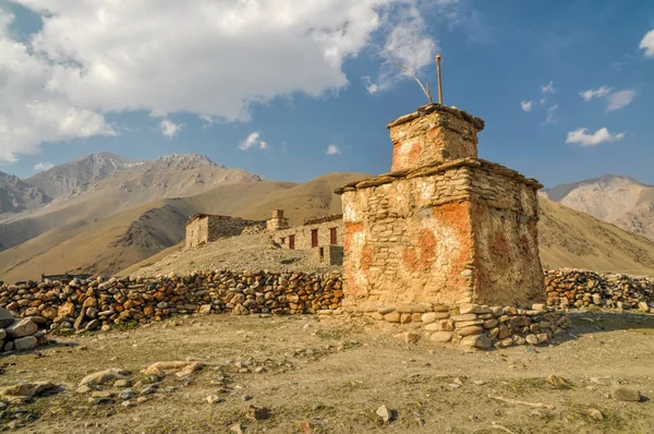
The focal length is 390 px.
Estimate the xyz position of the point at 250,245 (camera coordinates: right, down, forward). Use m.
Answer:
(-6.09, 2.29, 30.55)

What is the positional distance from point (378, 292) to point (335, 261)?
14.6m

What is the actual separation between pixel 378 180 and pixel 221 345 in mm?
5116

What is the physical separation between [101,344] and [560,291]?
15164 mm

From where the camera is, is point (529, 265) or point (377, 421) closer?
point (377, 421)

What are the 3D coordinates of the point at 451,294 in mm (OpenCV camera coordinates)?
(2539, 1586, 7848)

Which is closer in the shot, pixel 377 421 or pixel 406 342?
pixel 377 421

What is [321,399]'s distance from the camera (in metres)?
4.35

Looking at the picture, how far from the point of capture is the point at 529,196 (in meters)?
9.54

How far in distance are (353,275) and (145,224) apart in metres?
79.6

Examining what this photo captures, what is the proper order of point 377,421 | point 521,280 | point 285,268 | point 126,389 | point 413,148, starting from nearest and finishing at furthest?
1. point 377,421
2. point 126,389
3. point 521,280
4. point 413,148
5. point 285,268

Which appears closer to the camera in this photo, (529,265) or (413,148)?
(529,265)

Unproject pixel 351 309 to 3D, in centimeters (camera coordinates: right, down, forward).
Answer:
(59, 221, 926)

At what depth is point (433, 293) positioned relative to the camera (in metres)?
8.15

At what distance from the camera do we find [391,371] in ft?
18.0

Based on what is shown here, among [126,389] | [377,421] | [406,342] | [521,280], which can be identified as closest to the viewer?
[377,421]

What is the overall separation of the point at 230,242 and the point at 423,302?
25660 millimetres

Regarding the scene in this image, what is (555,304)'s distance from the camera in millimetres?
14367

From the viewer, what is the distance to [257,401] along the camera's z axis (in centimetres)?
427

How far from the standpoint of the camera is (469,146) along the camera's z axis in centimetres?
1102

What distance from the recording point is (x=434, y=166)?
8.52 meters

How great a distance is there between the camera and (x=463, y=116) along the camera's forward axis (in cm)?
1079

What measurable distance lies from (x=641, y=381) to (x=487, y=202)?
13.2ft
